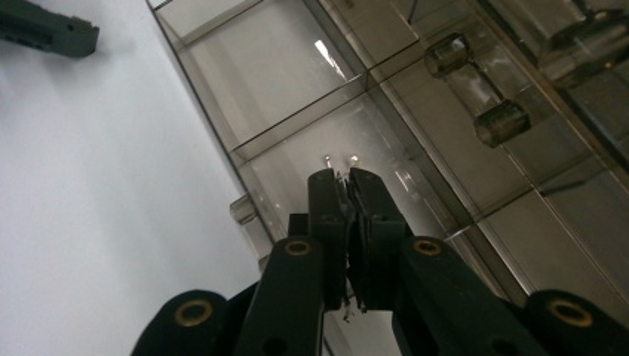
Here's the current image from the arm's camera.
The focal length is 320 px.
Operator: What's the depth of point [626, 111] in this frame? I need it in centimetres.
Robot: 7.0
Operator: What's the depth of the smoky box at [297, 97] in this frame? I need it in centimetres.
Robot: 15.4
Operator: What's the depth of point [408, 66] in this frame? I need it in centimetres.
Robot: 15.0
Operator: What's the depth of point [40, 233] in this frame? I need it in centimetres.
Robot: 15.2
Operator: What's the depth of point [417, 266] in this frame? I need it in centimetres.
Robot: 6.3
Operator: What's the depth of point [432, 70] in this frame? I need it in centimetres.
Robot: 9.6
